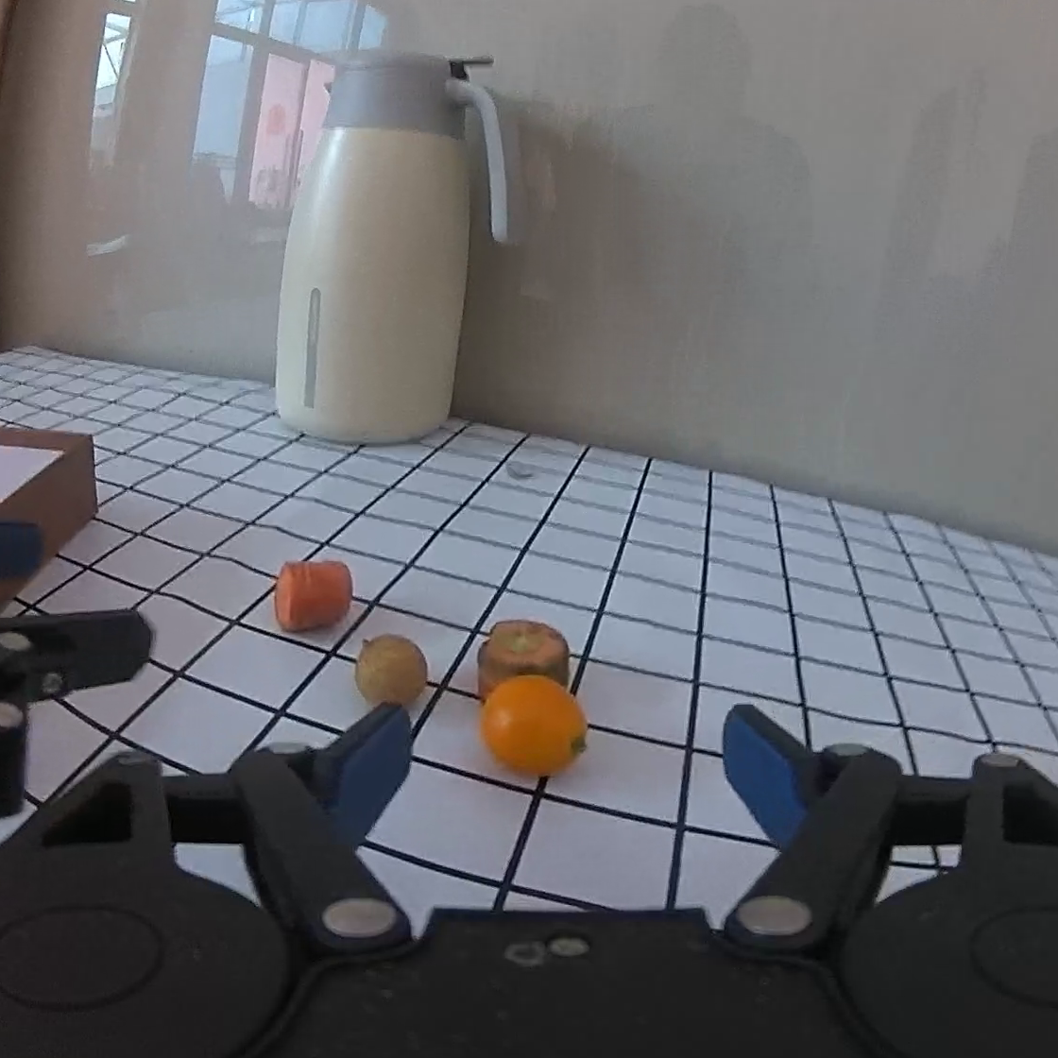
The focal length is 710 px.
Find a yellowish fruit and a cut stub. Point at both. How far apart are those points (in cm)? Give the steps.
Yellowish fruit: pixel (391, 669), depth ~ 23.2 cm
Cut stub: pixel (523, 655), depth ~ 24.6 cm
Gap in the image plane ~ 4.5 cm
Depth gap = 24.6 - 23.2 = 1.4 cm
Distance = sqrt(gap in the image plane**2 + depth gap**2) = sqrt(4.5**2 + 1.4**2) = 4.7 cm
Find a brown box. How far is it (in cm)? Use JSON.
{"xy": [73, 480], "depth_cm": 29.0}
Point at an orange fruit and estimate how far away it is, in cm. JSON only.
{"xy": [533, 725], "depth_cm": 21.2}
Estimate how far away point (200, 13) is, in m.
0.447
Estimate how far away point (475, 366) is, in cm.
53.8
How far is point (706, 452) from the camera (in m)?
0.531
